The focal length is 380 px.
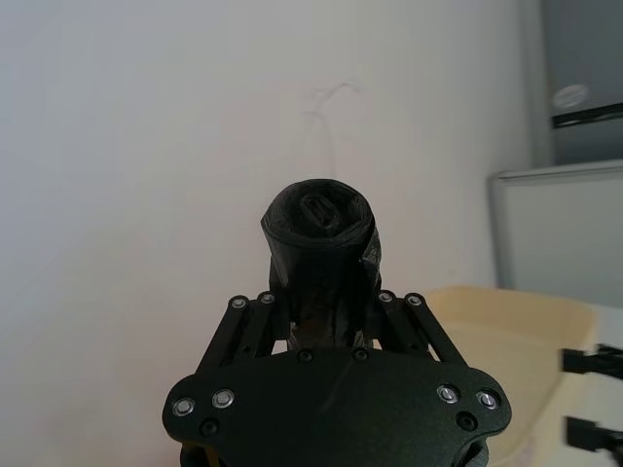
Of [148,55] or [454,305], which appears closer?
[148,55]

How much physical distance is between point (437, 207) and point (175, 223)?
56.1 cm

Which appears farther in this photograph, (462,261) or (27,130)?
(462,261)

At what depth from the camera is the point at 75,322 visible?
36.9 centimetres

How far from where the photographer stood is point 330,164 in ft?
1.959

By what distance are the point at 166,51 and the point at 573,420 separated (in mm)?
534

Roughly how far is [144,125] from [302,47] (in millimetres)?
268

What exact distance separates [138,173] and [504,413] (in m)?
0.409

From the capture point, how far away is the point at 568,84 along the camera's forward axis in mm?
1044

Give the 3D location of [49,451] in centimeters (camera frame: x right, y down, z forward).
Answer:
(-24.2, 20.1, 35.1)

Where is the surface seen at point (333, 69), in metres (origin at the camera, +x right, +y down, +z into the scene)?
(0.036, -0.259, 0.598)

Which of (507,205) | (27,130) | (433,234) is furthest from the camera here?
(507,205)

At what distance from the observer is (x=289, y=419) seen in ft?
0.315

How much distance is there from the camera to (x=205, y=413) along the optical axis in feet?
0.322

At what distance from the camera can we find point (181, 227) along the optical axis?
444 mm

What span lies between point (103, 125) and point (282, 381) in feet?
1.238

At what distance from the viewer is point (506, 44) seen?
1.026 meters

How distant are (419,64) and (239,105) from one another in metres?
0.432

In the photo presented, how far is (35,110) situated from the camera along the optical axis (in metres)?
0.348

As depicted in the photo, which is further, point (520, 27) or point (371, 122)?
point (520, 27)

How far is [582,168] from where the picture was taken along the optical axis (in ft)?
2.768

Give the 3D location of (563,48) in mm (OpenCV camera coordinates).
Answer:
(684, -506, 1027)

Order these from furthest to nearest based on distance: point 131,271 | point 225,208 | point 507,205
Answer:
point 507,205 > point 225,208 > point 131,271
